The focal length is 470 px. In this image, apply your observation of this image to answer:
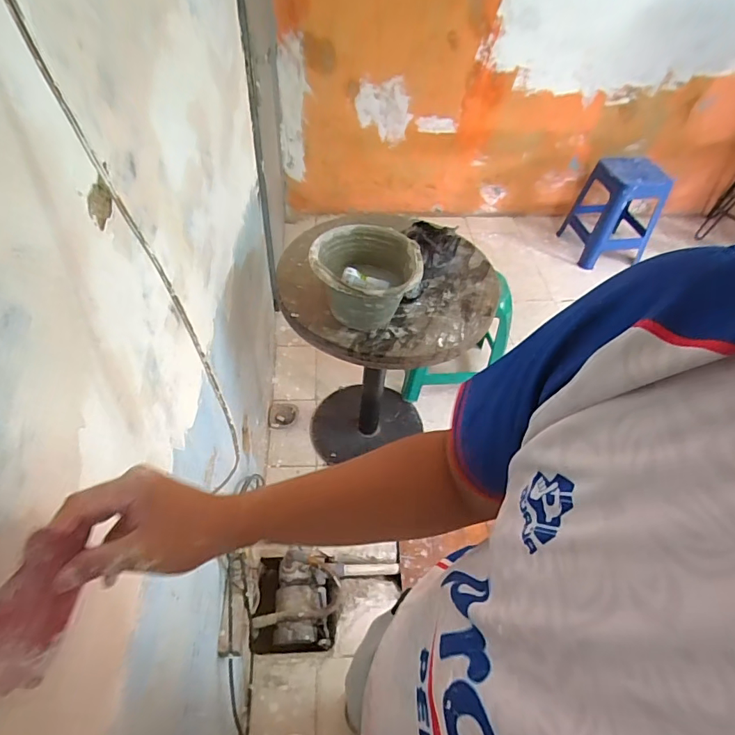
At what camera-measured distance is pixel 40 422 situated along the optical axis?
0.400 m

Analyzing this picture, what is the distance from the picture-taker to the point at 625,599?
19.3 cm

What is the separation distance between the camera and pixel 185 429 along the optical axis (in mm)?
819

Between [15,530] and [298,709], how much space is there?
118.5 cm

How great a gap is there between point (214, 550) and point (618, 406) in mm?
305

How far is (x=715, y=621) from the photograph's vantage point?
0.543 ft

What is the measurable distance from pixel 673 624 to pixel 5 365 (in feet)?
1.436

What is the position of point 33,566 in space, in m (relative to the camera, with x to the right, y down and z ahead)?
(-0.219, 0.131, 0.307)

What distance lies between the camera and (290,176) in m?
2.666

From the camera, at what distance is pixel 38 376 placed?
396mm

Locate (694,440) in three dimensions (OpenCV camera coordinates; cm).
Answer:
(13.6, 3.0, 19.7)

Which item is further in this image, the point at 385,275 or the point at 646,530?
the point at 385,275

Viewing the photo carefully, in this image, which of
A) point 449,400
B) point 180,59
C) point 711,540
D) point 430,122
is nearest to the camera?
point 711,540

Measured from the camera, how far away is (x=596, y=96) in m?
2.291

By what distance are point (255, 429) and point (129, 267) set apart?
3.444 ft

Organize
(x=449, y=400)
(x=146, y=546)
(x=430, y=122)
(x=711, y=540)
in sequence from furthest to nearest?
1. (x=430, y=122)
2. (x=449, y=400)
3. (x=146, y=546)
4. (x=711, y=540)

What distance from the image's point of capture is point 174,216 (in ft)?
2.461

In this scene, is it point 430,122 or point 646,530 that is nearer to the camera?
point 646,530

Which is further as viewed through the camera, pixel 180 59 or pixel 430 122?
pixel 430 122

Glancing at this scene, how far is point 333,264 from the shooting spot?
1192 mm

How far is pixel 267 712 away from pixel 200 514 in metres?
1.166

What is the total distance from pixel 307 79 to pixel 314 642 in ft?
8.384

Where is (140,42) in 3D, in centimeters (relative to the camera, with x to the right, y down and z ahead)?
(-30.1, -43.0, 61.9)
